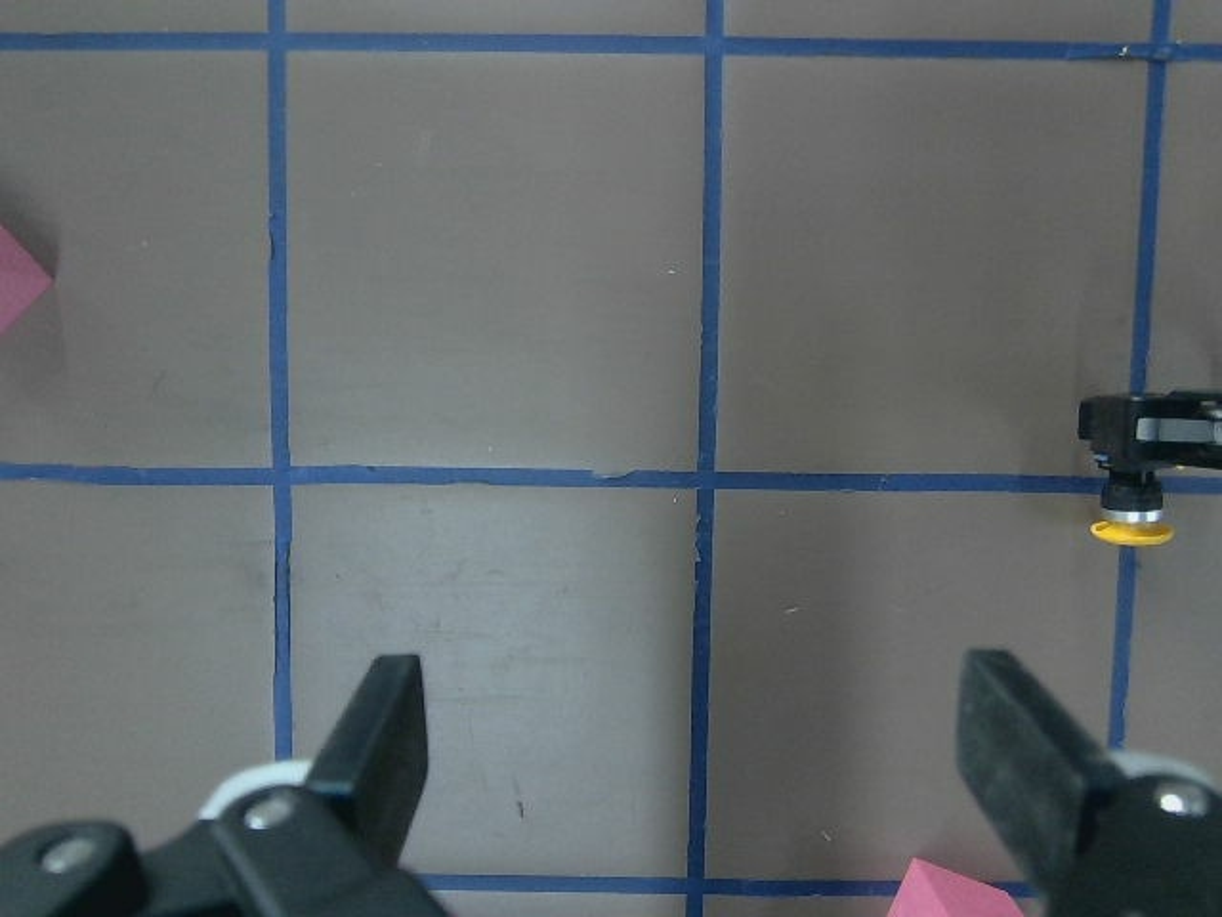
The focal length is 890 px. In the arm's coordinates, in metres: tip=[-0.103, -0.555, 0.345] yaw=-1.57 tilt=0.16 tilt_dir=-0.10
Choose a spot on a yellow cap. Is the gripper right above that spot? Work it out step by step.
Yellow cap: pixel (1117, 533)
Going straight down, the gripper lands at: (652, 493)
Gap right in the image ≈ 0.244 m
Gap up in the image ≈ -0.021 m
Image right, in the arm's axes = (cos(yaw), sin(yaw)) = (cos(-1.57), sin(-1.57)) = (0.001, -1.000)
Image up, in the arm's axes = (-sin(yaw), cos(yaw)) = (1.000, 0.001)
Move = gap right · image right + gap up · image up = 0.244 · (0.001, -1.000) + (-0.021) · (1.000, 0.001) = (-0.021, -0.244) m
Goal = tip + move = (-0.103, -0.555) + (-0.021, -0.244) = (-0.124, -0.799) m
Distance to move = √((-0.021)² + (-0.244)²) = 0.245 m
Lined up (within 0.02 m)? 0.245 ≥ 0.02, so no
